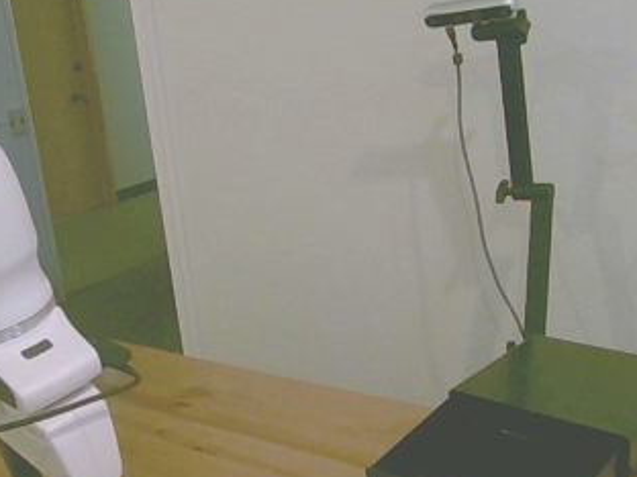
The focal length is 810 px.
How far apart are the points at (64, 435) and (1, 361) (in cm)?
6.7
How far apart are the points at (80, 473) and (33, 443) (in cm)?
6.1
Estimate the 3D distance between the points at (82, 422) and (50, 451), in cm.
4.4
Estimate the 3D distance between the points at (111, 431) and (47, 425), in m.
0.047
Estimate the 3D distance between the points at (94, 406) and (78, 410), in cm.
1.2
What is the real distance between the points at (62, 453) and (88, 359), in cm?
6.5
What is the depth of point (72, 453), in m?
0.548
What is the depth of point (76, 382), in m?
0.551
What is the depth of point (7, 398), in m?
0.553
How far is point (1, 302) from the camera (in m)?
0.556
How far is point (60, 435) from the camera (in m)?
0.543
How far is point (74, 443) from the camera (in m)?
0.549
